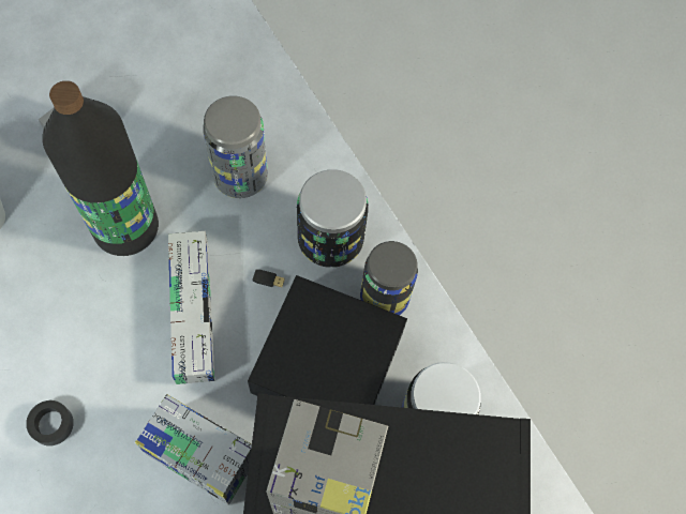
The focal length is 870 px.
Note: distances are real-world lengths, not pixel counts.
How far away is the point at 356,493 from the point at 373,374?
1.369ft

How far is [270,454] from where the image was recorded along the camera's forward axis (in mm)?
783

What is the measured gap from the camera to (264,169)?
44.56 inches

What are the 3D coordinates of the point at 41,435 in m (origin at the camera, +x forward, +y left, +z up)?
(1.011, 0.355, -0.210)

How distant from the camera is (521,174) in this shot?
2.27 m

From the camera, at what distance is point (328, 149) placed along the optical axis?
1.20 m

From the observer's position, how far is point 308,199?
40.74 inches

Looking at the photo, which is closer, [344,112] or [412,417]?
[412,417]

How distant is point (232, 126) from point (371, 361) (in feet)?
1.07

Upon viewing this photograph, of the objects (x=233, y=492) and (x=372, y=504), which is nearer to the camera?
(x=372, y=504)

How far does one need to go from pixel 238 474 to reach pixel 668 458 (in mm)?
1357

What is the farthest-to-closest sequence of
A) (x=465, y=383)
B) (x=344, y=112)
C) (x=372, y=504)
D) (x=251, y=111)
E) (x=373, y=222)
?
1. (x=344, y=112)
2. (x=373, y=222)
3. (x=251, y=111)
4. (x=465, y=383)
5. (x=372, y=504)

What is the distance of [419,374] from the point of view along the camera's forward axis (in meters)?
0.97

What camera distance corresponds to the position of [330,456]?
606 mm

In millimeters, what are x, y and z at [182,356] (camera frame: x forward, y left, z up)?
(1037, 193, -119)

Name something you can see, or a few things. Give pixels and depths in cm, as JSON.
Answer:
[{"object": "bottle", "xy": [100, 170], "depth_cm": 92.2}, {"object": "jar", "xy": [389, 276], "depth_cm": 100.3}, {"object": "plug", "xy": [268, 278], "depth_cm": 111.0}]

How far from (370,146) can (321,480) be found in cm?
174.6

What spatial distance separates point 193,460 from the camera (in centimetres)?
94.8
